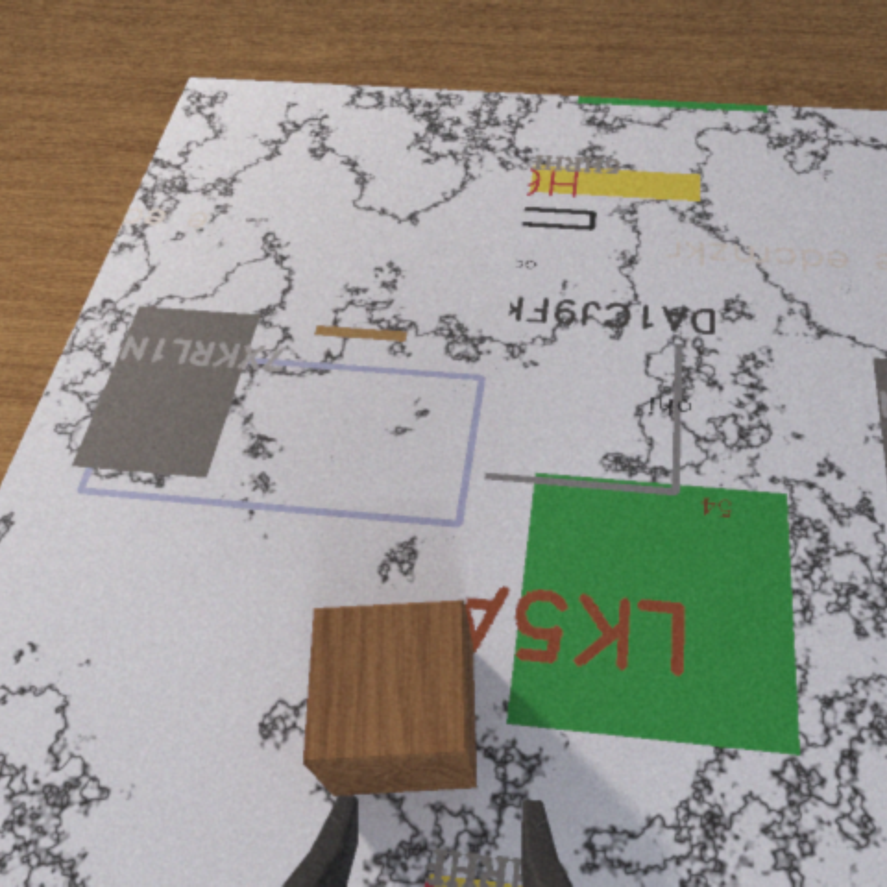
Determine if the block at [390, 699] is positioned left of the end effector.
yes
What's the distance from the claw tips to the point at [159, 344]? Tell me briefly.
Distance from the fingertips to the point at [159, 344]: 30.0 cm.
Do you need to move left to be aligned with the point at [784, 570]?
no
With respect to the gripper, is the point at [771, 729] located on the left or on the right? Use a full sentence.
Measured against the claw, the point at [771, 729] lies right.
find the forward offset of the block at [390, 699] from the fingertips along the approach axis
Use a full sentence.
The approach depth from the fingertips to the block at [390, 699] is about 9.7 cm.
